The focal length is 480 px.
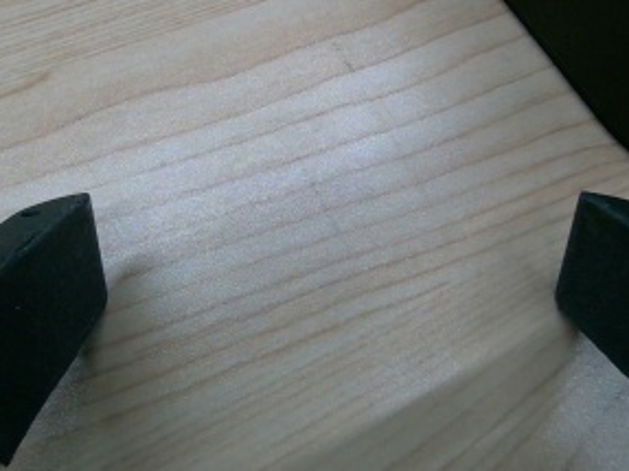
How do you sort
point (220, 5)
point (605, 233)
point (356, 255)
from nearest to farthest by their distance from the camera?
point (605, 233) < point (356, 255) < point (220, 5)

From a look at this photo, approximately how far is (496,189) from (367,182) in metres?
0.029

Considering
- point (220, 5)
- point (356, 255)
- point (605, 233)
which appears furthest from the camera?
point (220, 5)

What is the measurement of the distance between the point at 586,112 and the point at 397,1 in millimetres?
55

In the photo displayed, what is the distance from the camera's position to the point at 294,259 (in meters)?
0.099

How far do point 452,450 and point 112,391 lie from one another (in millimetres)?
63

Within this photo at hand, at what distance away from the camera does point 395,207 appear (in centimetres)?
10.4

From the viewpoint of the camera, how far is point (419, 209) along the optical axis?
104mm

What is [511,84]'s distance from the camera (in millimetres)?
118

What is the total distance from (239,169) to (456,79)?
0.191ft

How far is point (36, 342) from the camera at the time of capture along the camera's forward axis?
65 millimetres

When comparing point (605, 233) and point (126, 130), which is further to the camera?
point (126, 130)

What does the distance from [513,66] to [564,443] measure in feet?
0.283

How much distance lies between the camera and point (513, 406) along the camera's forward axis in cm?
9.1

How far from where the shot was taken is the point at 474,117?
4.48 inches

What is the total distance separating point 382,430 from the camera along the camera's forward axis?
0.088 metres

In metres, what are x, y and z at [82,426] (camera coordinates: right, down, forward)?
(-0.043, 0.035, 0.086)

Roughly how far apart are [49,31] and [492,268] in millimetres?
122

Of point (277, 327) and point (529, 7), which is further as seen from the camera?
point (529, 7)

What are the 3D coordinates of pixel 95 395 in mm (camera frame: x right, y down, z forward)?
(-41, 30, 88)

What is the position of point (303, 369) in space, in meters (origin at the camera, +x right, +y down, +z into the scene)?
(-0.002, 0.025, 0.091)

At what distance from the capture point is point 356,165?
0.108 metres
